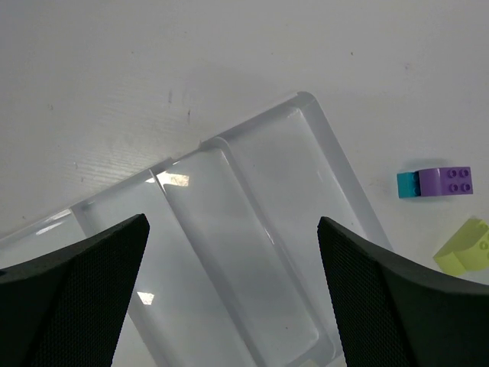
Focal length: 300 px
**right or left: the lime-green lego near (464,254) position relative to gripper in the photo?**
Right.

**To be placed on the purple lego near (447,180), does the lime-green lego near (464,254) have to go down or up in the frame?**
Up.

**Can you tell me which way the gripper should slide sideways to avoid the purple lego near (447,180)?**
Left.

